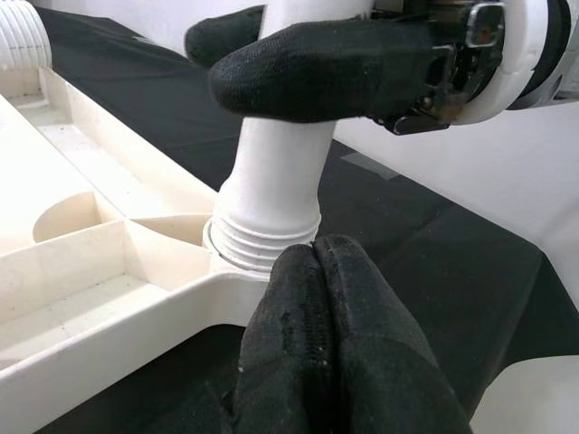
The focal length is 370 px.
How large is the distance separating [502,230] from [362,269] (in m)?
0.303

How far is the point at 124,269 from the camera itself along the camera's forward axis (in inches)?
7.40

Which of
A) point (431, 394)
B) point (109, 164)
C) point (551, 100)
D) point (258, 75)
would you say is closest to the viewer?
point (431, 394)

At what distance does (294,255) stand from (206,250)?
0.090 metres

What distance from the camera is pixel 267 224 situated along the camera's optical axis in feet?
0.495

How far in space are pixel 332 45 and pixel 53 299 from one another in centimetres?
16.4

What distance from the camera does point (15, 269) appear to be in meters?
0.152

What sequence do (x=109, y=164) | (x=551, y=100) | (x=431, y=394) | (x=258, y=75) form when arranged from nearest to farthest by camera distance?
(x=431, y=394) < (x=258, y=75) < (x=551, y=100) < (x=109, y=164)

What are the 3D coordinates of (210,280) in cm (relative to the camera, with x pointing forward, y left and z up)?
(15.5, 3.5, -2.7)

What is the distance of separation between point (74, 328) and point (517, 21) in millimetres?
199

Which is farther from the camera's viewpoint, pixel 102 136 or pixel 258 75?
pixel 102 136

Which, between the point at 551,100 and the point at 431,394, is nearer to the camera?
the point at 431,394

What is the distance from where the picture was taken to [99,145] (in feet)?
0.987

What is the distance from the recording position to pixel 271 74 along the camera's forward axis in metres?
0.090

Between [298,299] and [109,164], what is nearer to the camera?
[298,299]

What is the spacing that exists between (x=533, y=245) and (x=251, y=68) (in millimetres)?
313

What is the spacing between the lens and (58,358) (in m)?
0.102

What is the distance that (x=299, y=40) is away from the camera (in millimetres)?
90

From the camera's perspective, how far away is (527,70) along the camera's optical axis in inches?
4.58

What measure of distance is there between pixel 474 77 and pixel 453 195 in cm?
26.8

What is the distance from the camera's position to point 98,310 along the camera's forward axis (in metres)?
0.168

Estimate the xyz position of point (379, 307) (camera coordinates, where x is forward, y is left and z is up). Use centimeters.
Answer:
(6.4, -1.5, -1.6)

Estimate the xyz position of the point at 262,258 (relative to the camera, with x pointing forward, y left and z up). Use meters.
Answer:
(0.155, 0.013, -0.018)
